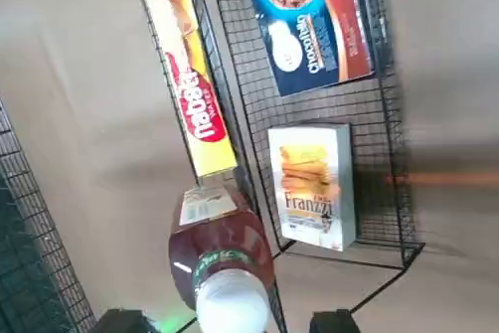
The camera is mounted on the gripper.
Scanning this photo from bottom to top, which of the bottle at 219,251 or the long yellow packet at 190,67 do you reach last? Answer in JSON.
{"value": "the long yellow packet"}
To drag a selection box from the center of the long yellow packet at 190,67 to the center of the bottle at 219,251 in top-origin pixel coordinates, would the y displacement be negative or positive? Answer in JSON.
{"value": "positive"}
